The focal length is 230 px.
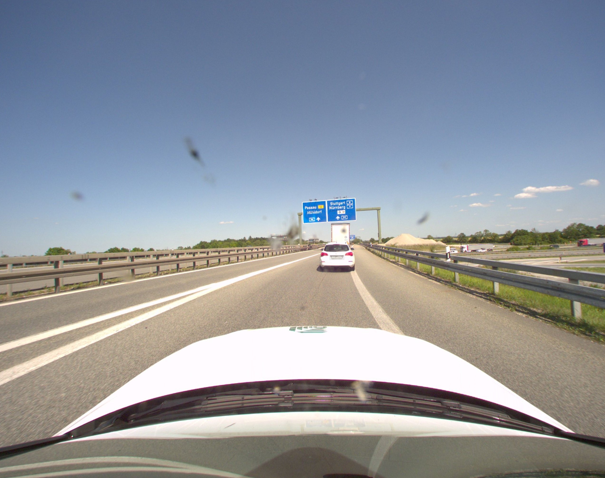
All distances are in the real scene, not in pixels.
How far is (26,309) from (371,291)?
8.59m

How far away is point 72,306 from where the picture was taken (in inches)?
223

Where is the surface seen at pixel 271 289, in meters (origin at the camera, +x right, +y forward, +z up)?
(-0.96, 7.21, -1.56)

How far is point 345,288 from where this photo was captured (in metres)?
7.49

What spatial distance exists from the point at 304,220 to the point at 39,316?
131ft

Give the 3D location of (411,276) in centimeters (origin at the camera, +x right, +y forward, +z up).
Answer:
(460, 967, -156)

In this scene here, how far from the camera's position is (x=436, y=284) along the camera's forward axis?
807 centimetres

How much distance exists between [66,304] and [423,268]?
13805 millimetres

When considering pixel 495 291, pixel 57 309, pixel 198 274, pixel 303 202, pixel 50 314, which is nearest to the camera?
pixel 50 314

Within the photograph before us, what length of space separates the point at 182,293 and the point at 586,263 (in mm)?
106164

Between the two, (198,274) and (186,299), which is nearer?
(186,299)

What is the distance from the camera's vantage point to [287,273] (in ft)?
36.1

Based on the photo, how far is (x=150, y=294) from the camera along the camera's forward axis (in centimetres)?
685

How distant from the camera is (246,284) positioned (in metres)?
8.24

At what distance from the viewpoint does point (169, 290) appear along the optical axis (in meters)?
7.29

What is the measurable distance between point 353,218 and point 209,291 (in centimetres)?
3732

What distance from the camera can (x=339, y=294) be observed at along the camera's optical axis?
6.59m

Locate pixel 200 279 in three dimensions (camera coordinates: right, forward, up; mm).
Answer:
(-4213, 9648, -1634)

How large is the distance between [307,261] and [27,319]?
14.2 m

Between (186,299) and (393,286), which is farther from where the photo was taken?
(393,286)

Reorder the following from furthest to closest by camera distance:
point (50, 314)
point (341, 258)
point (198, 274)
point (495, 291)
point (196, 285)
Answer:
1. point (198, 274)
2. point (341, 258)
3. point (196, 285)
4. point (495, 291)
5. point (50, 314)

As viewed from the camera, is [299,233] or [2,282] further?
[299,233]

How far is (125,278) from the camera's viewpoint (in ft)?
37.0
